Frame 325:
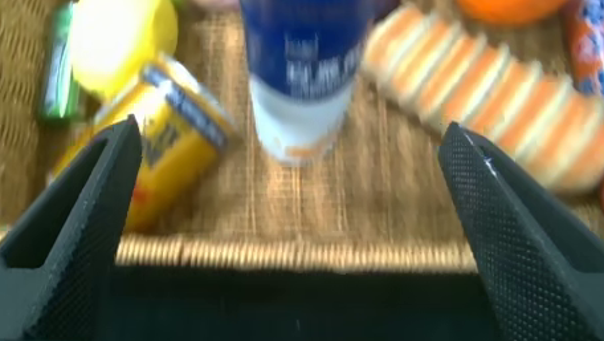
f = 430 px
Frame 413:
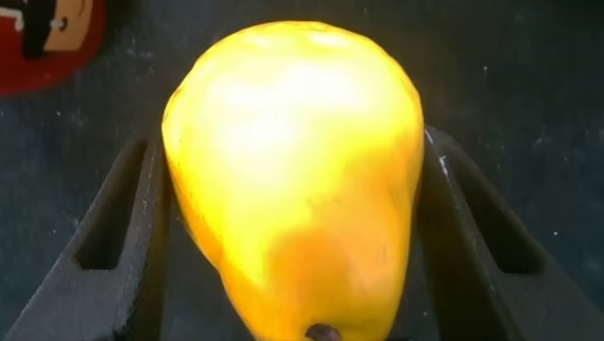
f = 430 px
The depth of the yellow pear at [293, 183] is 3 in.
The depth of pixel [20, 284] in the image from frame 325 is 3 in.
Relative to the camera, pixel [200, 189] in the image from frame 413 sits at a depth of 4 in.
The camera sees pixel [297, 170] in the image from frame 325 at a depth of 11 in.
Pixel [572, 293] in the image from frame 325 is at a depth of 3 in.
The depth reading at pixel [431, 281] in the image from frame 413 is 5 in.
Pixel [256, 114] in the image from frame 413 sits 4 in from the camera.
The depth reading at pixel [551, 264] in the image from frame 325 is 3 in.
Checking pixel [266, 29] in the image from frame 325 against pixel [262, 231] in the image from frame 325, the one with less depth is pixel [266, 29] in the image from frame 325.
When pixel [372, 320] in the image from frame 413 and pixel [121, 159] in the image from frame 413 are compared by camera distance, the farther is pixel [121, 159] in the image from frame 413.
